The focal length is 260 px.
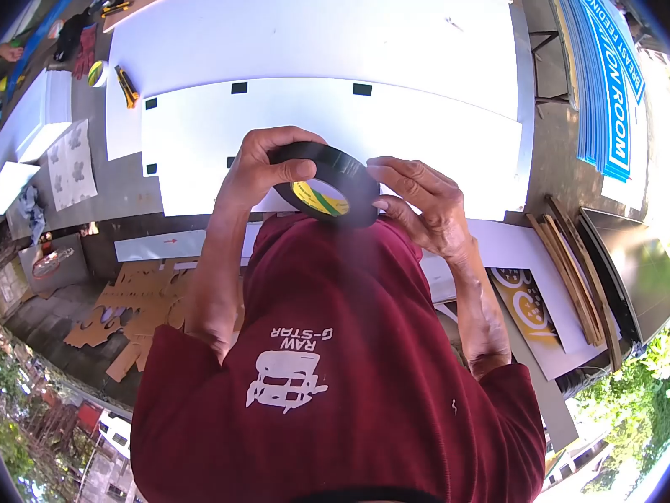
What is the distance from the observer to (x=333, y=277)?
0.965 feet

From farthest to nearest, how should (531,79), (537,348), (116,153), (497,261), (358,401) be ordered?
(497,261) > (537,348) > (116,153) > (531,79) > (358,401)

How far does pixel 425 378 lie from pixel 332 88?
0.49m

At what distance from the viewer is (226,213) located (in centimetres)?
28.4

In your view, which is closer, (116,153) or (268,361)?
(268,361)

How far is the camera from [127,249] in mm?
1422

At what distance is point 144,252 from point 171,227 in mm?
383

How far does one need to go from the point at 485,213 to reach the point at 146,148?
82.2 cm

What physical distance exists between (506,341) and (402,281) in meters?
0.22

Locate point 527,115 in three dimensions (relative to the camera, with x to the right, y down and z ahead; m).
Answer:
(0.463, -0.331, 0.421)

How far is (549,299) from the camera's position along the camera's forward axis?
3.234 feet

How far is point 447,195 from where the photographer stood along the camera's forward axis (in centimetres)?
23.6

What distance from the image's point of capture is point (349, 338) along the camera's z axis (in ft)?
0.72

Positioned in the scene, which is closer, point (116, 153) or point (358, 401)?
point (358, 401)

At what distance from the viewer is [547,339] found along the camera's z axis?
841 mm

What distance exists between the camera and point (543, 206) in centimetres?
126.0

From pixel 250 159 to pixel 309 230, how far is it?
142mm

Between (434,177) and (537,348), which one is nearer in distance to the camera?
(434,177)

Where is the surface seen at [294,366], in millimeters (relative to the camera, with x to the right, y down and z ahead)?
(-34, 95, 198)

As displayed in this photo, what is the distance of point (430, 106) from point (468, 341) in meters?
0.45

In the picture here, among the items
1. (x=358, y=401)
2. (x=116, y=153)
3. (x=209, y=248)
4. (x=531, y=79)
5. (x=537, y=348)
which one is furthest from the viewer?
(x=537, y=348)

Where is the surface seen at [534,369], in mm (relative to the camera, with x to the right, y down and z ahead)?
(796, 460, 711)

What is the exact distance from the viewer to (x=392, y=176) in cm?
24.4
